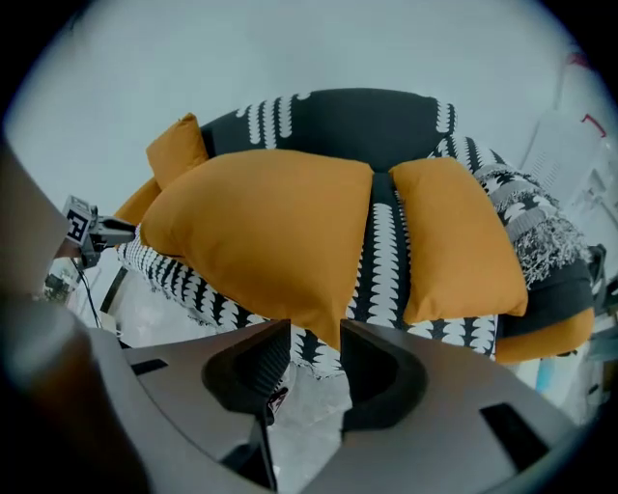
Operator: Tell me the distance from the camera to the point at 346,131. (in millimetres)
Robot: 376
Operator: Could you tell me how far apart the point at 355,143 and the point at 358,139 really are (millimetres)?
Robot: 15
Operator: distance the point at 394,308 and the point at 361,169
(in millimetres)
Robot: 275
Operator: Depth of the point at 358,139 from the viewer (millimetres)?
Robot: 380
